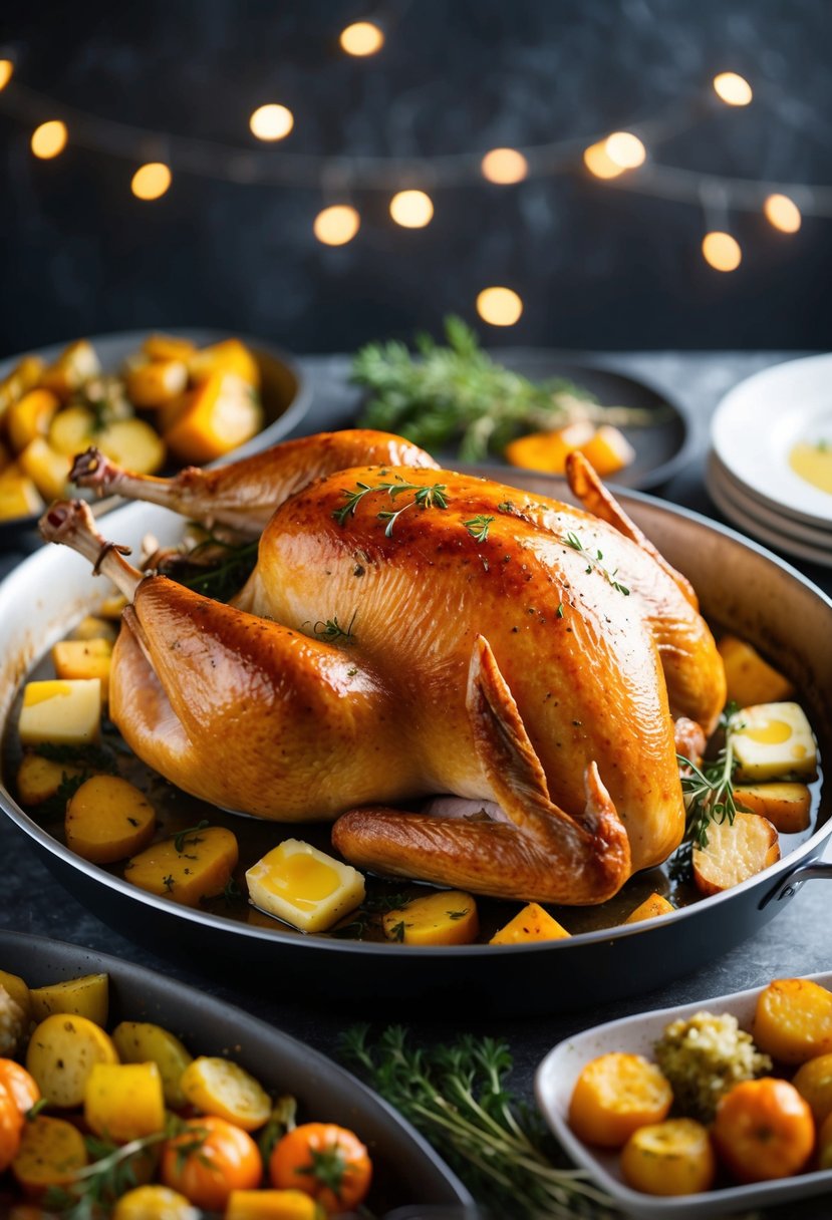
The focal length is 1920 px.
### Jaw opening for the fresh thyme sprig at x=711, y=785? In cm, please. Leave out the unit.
2.8

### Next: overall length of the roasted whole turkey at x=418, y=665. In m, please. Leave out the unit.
0.366

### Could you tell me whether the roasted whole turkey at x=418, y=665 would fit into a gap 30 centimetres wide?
yes

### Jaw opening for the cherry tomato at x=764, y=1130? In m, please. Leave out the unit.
0.044

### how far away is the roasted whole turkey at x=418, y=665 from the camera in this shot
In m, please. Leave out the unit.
1.016

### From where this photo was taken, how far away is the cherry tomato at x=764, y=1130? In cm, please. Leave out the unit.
84.8

